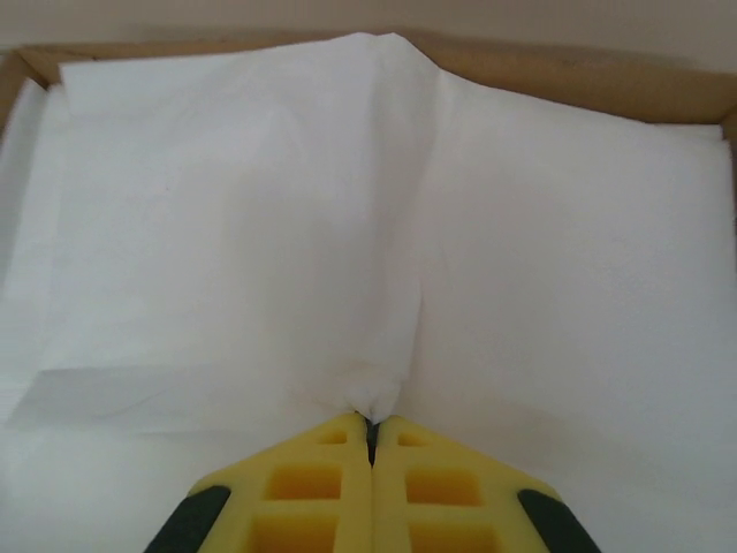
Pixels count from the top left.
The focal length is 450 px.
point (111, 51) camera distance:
128 mm
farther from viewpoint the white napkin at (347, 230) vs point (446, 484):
the white napkin at (347, 230)
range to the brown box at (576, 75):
131 mm
